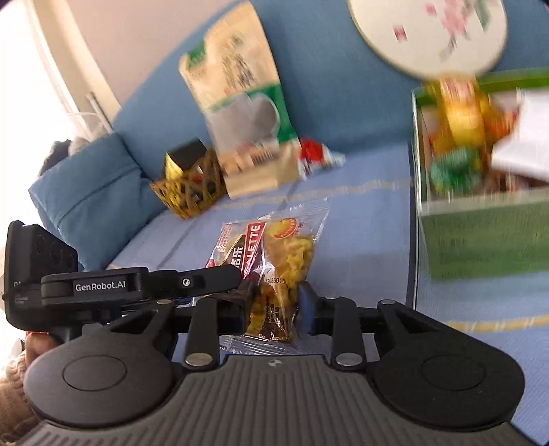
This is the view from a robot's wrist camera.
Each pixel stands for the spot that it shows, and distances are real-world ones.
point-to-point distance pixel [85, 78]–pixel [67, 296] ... 994 millimetres
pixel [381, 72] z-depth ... 267 millimetres
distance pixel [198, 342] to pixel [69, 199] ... 618 millimetres
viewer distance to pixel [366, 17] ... 219 millimetres
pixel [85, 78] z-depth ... 632 millimetres
